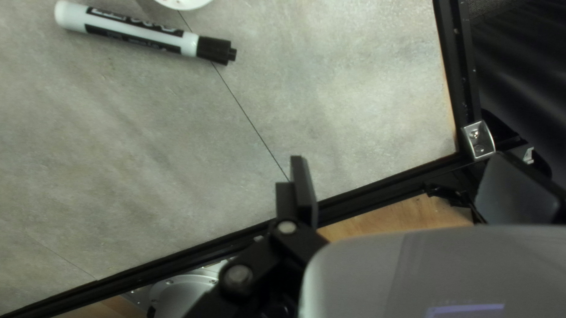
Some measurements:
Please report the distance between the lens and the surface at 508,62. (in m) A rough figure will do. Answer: approximately 0.36 m
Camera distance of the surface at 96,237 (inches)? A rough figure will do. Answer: approximately 14 in
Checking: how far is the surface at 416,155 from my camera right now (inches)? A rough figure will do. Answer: approximately 12 in
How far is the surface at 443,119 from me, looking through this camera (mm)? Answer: approximately 279 mm
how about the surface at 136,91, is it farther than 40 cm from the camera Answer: nope
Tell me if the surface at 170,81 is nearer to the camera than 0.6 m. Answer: yep
